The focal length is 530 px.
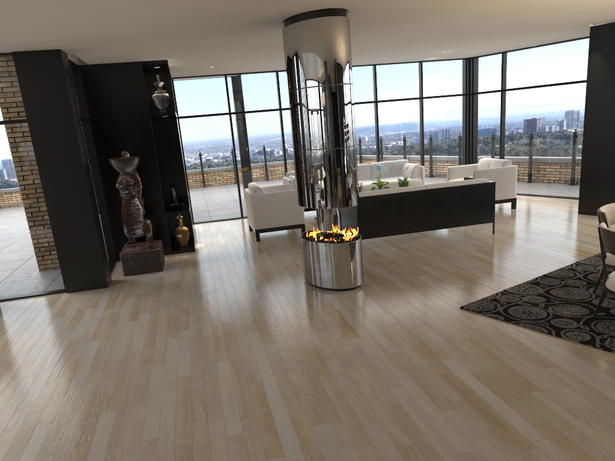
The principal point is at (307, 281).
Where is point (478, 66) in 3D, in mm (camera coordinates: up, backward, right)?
(4387, -10815, 3485)

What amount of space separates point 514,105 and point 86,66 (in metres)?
7.74

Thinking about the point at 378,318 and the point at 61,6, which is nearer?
the point at 61,6

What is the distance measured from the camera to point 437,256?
22.0 feet

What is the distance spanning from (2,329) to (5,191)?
1.75m

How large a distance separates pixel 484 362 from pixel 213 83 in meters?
8.12

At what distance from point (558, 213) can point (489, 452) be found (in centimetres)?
689

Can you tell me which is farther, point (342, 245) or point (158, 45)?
point (158, 45)

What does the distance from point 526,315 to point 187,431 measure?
9.82 feet

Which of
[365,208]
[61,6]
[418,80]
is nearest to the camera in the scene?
[61,6]

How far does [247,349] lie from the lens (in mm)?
4401

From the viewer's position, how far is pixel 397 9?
5204mm

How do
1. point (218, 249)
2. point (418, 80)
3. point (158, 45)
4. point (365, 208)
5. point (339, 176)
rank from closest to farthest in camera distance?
1. point (339, 176)
2. point (158, 45)
3. point (365, 208)
4. point (218, 249)
5. point (418, 80)

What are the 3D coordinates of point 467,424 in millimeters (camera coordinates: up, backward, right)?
(-836, -3090, 933)

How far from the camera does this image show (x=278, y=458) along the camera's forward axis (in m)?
2.92

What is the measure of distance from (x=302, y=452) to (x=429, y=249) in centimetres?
464

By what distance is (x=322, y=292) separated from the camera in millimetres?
5677

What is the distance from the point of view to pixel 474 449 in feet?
9.37

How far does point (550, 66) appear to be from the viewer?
958 centimetres

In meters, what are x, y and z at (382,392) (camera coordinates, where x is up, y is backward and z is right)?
(-0.74, -3.53, 0.50)

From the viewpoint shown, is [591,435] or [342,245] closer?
[591,435]

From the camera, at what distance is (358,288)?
18.7ft

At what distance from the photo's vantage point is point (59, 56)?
5790mm
